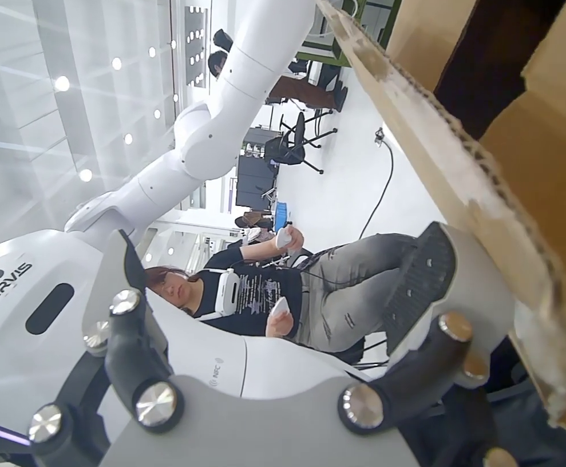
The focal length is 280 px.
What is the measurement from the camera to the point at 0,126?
321.1cm

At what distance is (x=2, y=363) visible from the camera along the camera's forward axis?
0.845 ft

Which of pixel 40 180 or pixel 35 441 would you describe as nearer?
pixel 35 441

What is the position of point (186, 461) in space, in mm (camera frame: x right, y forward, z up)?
(-18, 51, -43)

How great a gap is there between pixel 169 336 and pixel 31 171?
502.7 centimetres

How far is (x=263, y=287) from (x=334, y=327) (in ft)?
1.010

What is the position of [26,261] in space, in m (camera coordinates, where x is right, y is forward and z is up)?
(-0.321, 0.319, -0.036)

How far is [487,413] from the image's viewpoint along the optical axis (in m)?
0.070

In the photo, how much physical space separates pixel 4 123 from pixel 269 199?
4.167m

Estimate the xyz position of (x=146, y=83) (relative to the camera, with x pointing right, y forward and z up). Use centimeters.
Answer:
(-299.4, 559.8, 325.0)

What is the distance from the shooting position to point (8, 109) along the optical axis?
10.648 ft

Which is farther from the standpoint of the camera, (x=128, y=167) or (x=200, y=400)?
(x=128, y=167)

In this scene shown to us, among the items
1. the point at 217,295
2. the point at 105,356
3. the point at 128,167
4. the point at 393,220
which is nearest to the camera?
the point at 105,356

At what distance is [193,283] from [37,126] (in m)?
4.594

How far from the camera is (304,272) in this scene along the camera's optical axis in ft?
3.820

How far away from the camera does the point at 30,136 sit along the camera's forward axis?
3612 mm

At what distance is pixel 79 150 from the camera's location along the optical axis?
4458mm

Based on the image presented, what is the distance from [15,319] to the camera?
0.278m

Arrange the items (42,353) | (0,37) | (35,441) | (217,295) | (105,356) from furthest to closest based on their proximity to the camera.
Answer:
1. (0,37)
2. (217,295)
3. (42,353)
4. (105,356)
5. (35,441)

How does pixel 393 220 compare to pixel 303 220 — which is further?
pixel 303 220

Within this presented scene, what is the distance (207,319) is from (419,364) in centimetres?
104.6

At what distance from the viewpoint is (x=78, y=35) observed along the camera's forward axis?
3.912m

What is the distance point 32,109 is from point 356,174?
15.088 feet
